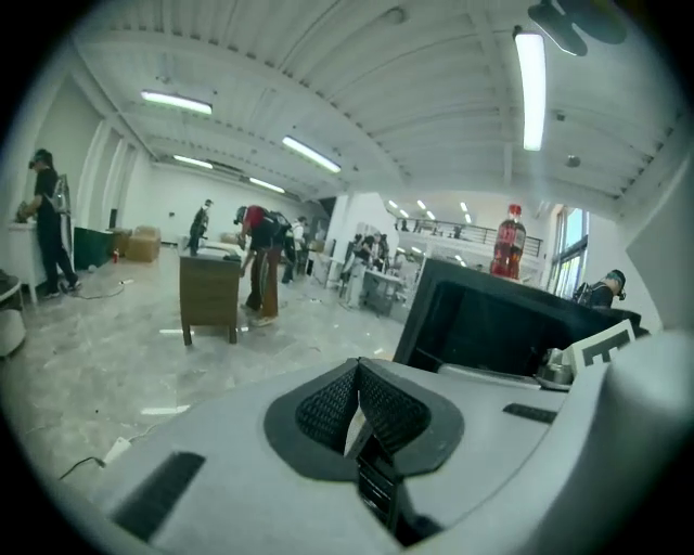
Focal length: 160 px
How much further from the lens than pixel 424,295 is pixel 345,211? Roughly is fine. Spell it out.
Three hundred eighty-two centimetres.
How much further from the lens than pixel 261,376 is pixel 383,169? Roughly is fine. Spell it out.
One hundred ninety-nine centimetres.
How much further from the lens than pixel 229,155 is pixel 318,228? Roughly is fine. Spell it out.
Two hundred fifteen centimetres.
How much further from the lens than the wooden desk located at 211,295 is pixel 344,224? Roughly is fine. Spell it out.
Three hundred eleven centimetres.
